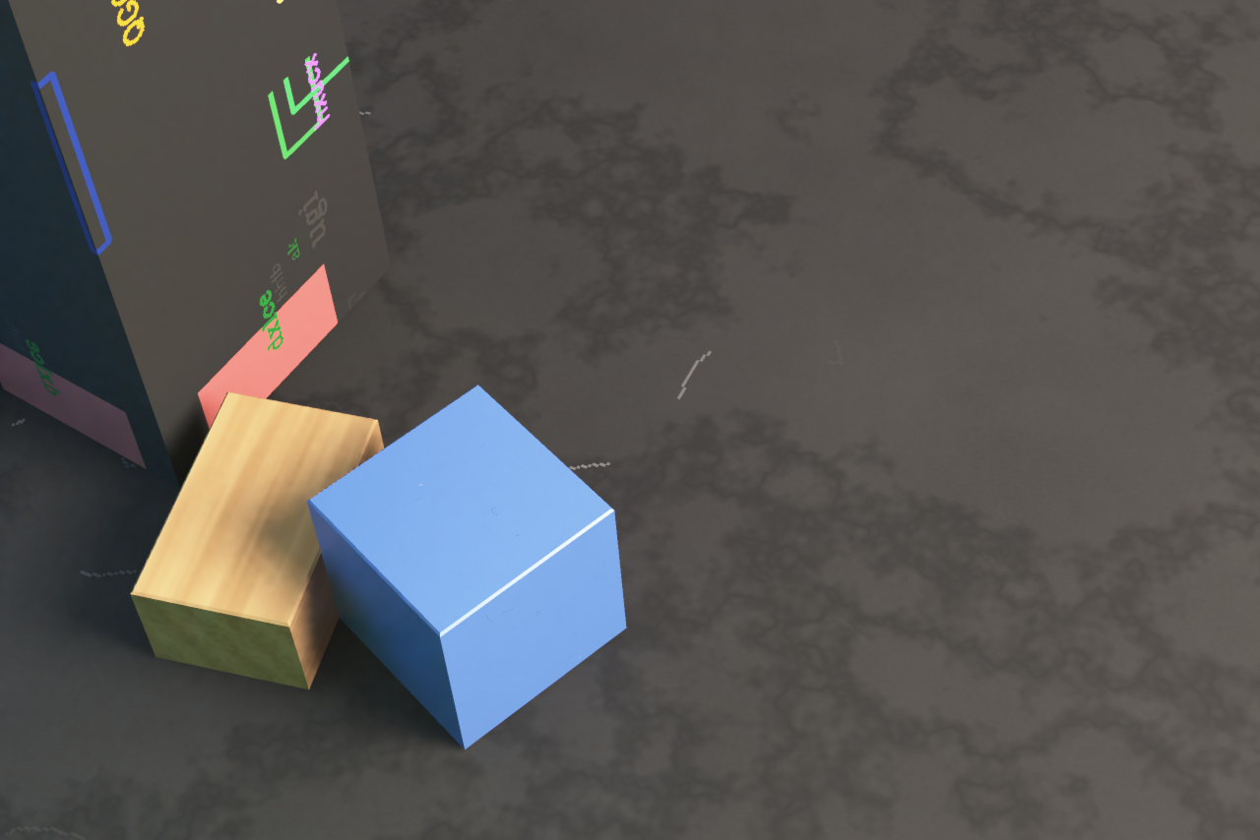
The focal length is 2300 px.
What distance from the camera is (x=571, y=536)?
42.8 cm

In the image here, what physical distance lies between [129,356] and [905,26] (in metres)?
0.22

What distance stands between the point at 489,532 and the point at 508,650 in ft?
0.08

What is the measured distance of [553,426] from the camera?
1.632 feet

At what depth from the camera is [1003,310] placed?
0.51 metres

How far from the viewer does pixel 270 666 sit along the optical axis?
17.94 inches

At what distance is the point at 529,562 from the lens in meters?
0.42

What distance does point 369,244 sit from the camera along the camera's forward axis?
1.691 ft

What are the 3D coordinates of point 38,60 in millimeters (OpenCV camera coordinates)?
(-102, -62, 396)

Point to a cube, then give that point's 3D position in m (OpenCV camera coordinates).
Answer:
(472, 564), at (-0.029, 0.027, 0.426)

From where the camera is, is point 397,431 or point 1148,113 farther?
point 1148,113

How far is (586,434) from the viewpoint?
496 mm

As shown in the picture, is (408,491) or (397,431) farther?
(397,431)

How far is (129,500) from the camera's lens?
0.49 meters

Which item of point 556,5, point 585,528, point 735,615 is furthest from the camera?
point 556,5

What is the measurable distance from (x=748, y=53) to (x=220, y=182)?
16.2 centimetres

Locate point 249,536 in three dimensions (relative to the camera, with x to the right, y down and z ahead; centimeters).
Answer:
(-7.5, 2.3, 45.4)

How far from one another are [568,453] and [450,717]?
7.3 centimetres
